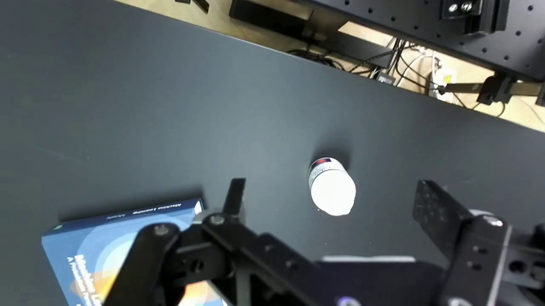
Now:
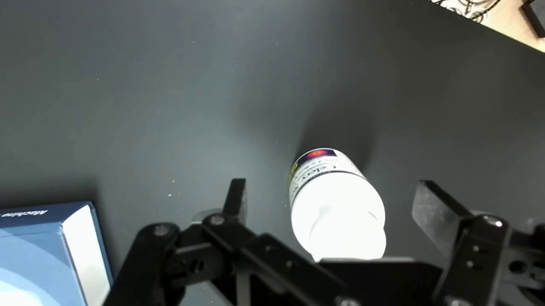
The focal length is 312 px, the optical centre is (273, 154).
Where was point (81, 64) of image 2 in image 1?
[194, 125]
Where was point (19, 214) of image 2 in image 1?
[167, 207]
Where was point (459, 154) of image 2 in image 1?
[401, 154]
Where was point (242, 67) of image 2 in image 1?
[278, 119]
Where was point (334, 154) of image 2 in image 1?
[330, 161]
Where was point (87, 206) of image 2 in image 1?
[198, 201]
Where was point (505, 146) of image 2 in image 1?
[426, 148]
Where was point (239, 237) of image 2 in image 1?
on the gripper
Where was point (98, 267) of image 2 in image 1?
hidden
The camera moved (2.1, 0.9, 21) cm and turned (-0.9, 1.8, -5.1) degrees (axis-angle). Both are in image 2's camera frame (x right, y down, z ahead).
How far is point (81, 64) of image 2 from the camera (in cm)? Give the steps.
Match in image 1: (194, 125)
Lens distortion: small
With the camera's turn undone = (194, 125) rotated by (0.9, -1.8, 5.1) degrees = (186, 112)
Parallax in x = 186 - 81 = 105 px
Pixels from centre = 186 - 273 = -87 px
Depth = (focal length * move right - pixels from centre * move ahead) / parallax = (312 * 2.1 - (-87) * 21) / 105 = (655.2 - (-1827)) / 105 = 2482.2 / 105 = 23.6 cm
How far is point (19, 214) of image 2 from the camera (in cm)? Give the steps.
Match in image 1: (167, 207)
Lens distortion: small
With the camera's turn undone = (167, 207) rotated by (0.9, -1.8, 5.1) degrees = (152, 192)
Parallax in x = 152 - 19 = 133 px
Pixels from centre = 152 - 273 = -121 px
Depth = (focal length * move right - pixels from centre * move ahead) / parallax = (312 * 2.1 - (-121) * 21) / 133 = (655.2 - (-2541)) / 133 = 3196.2 / 133 = 24.0 cm
